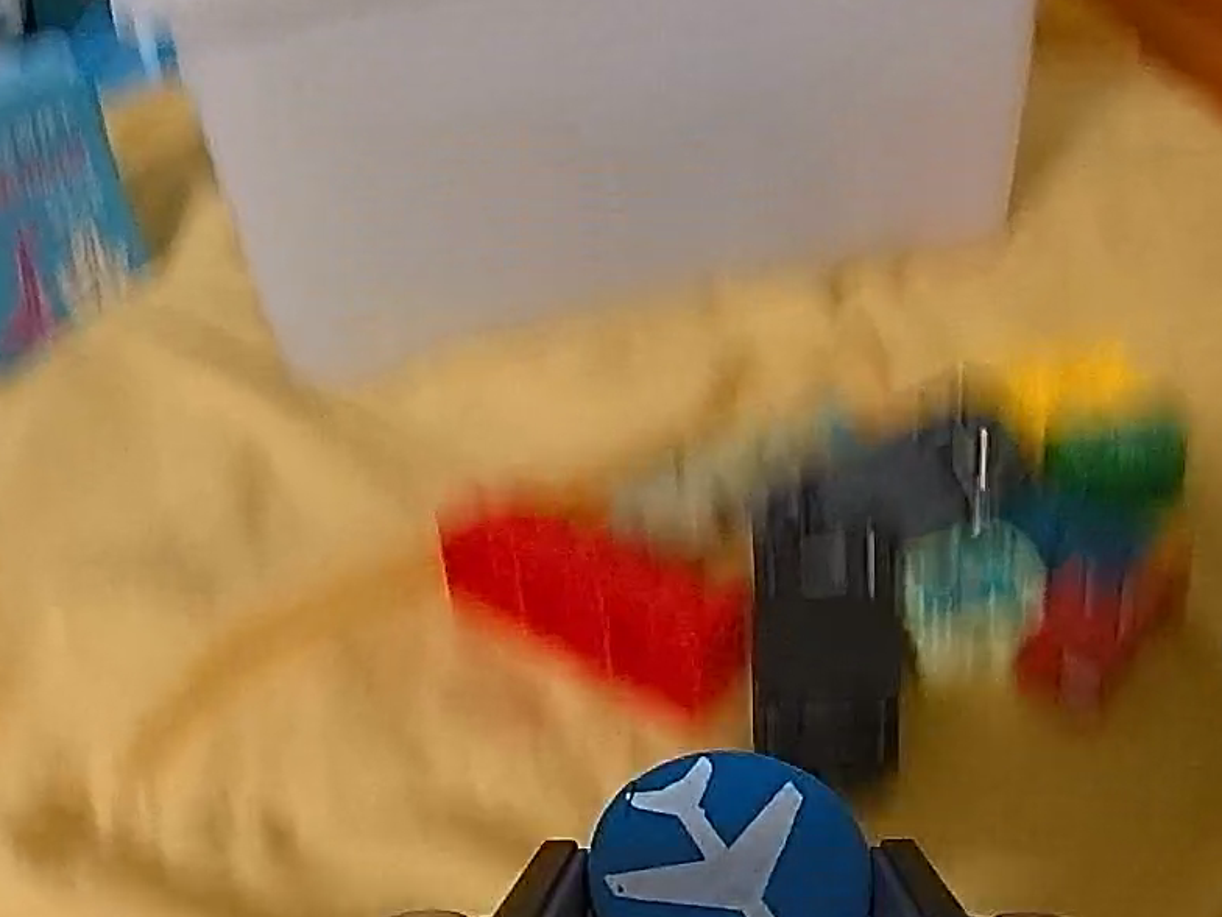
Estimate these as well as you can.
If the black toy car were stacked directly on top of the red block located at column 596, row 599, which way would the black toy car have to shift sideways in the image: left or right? left
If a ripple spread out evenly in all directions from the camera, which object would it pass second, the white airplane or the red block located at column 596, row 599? the red block
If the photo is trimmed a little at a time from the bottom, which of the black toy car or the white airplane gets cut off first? the white airplane
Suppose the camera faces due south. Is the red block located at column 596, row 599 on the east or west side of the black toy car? east
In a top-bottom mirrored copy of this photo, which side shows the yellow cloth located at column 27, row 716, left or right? left
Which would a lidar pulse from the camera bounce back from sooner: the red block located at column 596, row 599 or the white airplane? the white airplane
